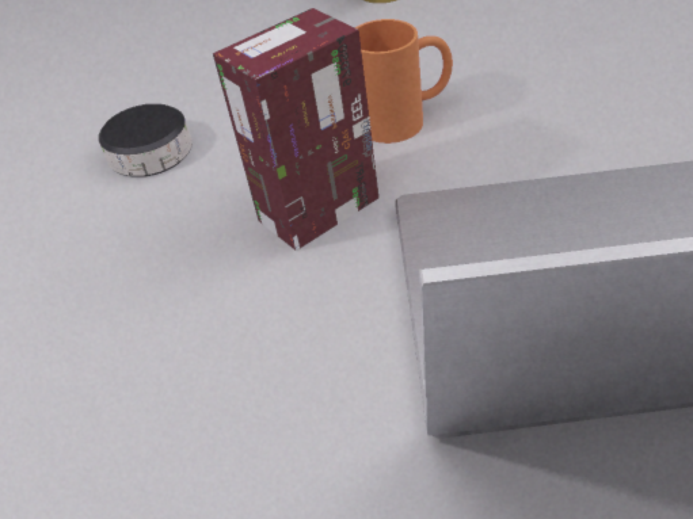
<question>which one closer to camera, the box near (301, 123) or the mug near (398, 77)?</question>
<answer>The box</answer>
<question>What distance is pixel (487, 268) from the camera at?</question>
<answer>Approx. 290 millimeters</answer>
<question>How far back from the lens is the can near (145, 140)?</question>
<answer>Approx. 723 millimeters</answer>
